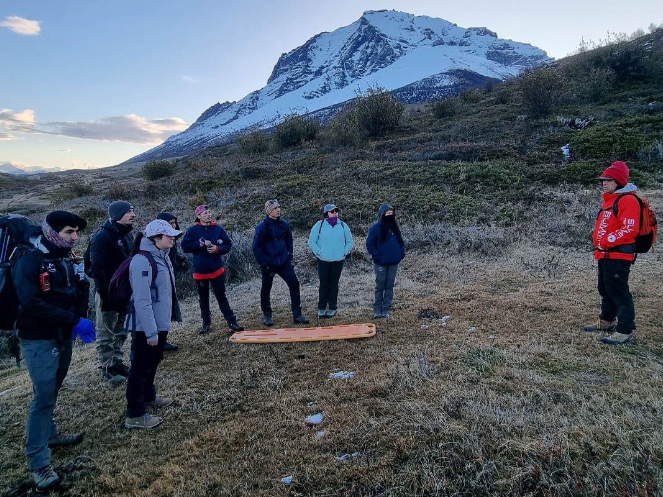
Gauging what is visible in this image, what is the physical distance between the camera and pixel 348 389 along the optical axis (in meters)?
3.32

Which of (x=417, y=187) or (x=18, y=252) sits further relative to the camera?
(x=417, y=187)

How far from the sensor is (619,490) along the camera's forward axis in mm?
1713

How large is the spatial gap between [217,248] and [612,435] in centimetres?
450

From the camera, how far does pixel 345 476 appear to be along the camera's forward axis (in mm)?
2177

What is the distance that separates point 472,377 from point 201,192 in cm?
1642

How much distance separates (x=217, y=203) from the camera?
1552 centimetres

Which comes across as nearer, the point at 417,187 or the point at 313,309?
the point at 313,309

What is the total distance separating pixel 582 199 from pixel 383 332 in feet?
31.2

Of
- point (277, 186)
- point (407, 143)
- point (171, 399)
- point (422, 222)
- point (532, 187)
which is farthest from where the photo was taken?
point (407, 143)

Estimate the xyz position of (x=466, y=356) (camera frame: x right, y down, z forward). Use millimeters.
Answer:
(1385, 1106, 3654)

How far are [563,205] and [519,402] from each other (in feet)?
32.5

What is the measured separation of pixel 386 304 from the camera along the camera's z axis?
17.9 feet

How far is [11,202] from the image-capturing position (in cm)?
2611

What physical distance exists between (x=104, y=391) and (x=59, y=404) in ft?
1.21

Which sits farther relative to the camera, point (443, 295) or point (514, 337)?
point (443, 295)

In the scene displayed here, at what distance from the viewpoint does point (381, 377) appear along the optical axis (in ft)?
11.3

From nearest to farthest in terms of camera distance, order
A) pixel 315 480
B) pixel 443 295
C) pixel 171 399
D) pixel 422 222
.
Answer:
1. pixel 315 480
2. pixel 171 399
3. pixel 443 295
4. pixel 422 222

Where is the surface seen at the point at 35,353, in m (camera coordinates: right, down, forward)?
(-2.03, 0.72, 2.52)

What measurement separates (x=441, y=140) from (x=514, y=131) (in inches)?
150

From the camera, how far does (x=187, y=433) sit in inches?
117

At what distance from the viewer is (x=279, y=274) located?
17.8ft

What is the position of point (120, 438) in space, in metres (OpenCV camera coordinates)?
(-1.71, 1.54, 2.96)
